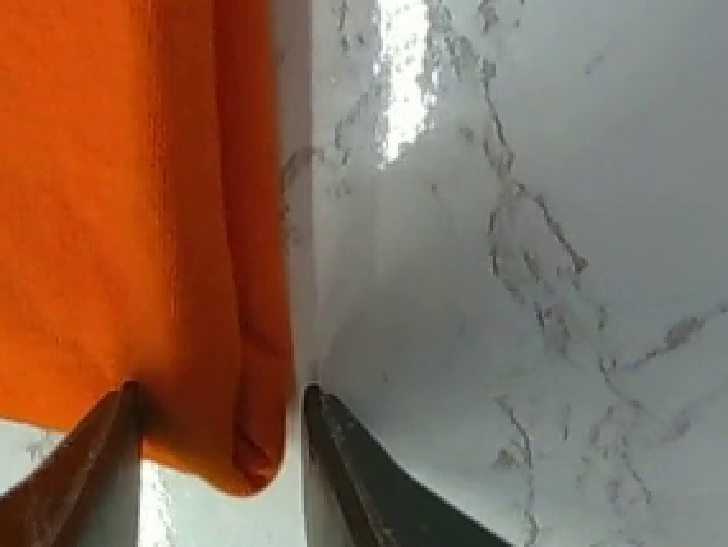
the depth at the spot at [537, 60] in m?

0.118 m.

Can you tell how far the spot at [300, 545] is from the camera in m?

0.166 m.

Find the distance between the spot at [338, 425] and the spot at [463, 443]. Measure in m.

0.024 m.

